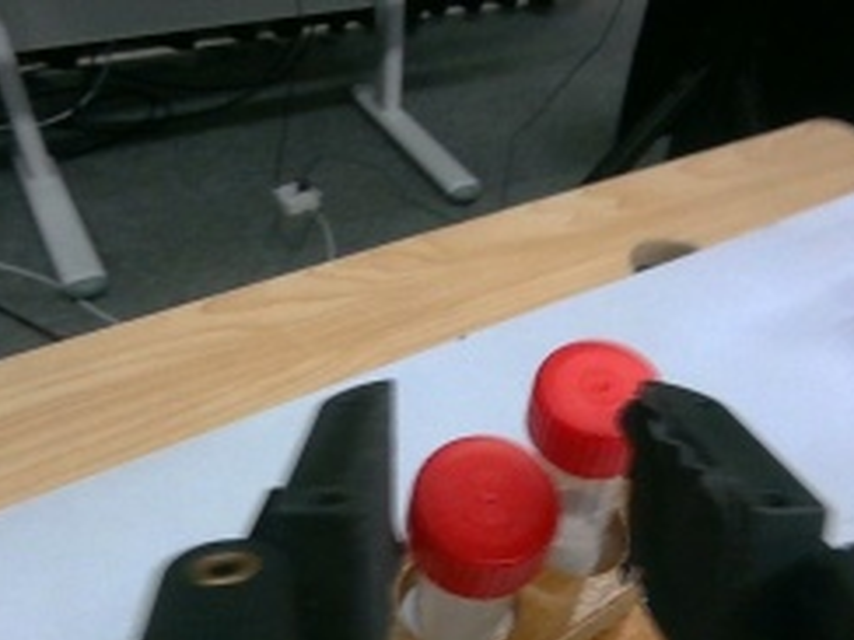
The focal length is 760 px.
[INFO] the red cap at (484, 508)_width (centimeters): 2
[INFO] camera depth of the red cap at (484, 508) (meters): 0.10
